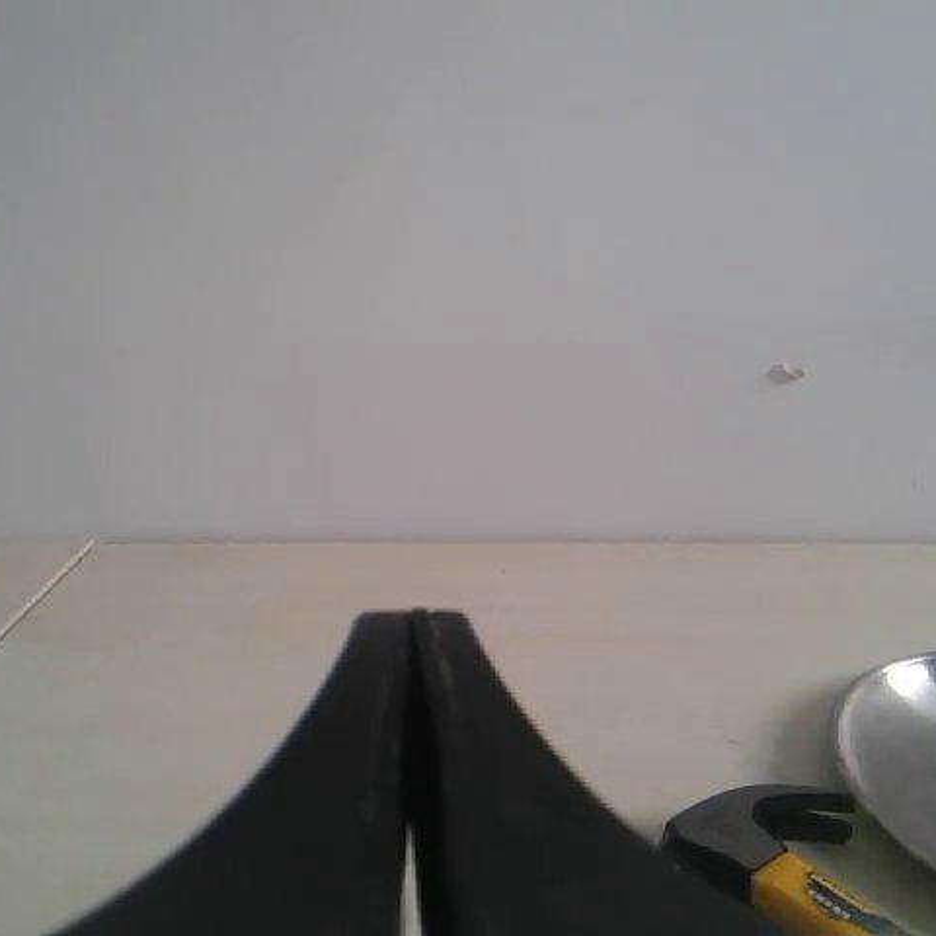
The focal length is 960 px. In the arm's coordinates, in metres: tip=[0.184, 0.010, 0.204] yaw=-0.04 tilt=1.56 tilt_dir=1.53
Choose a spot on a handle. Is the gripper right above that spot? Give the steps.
Handle: at (790, 892)
Where the gripper would land: below the image
Gap right in the image ≈ 0.127 m
Gap up in the image ≈ 0.174 m
Image right, in the arm's axes = (cos(yaw), sin(yaw)) = (cos(-0.04), sin(-0.04)) = (0.999, -0.040)
Image up, in the arm's axes = (-sin(yaw), cos(yaw)) = (0.040, 0.999)
Move = gap right × image right + gap up × image up = 0.127 × (0.999, -0.040) + 0.174 × (0.040, 0.999) = (0.134, 0.169) m
Target = tip + move = (0.184, 0.010) + (0.134, 0.169) = (0.318, 0.179) m
Distance to move = √(0.134² + 0.169²) = 0.216 m
Lined up (within 0.02 m)? 0.216 ≥ 0.02, so no
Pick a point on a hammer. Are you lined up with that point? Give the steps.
Hammer: at (726, 839)
Where the gripper would land: below the image
Gap right in the image ≈ 0.112 m
Gap up in the image ≈ 0.201 m
Image right, in the arm's axes = (cos(yaw), sin(yaw)) = (cos(-0.04), sin(-0.04)) = (0.999, -0.040)
Image up, in the arm's axes = (-sin(yaw), cos(yaw)) = (0.040, 0.999)
Move = gap right × image right + gap up × image up = 0.112 × (0.999, -0.040) + 0.201 × (0.040, 0.999) = (0.120, 0.196) m
Target = tip + move = (0.184, 0.010) + (0.120, 0.196) = (0.304, 0.206) m
Distance to move = √(0.120² + 0.196²) = 0.230 m
Lined up (within 0.02 m)? 0.230 ≥ 0.02, so no
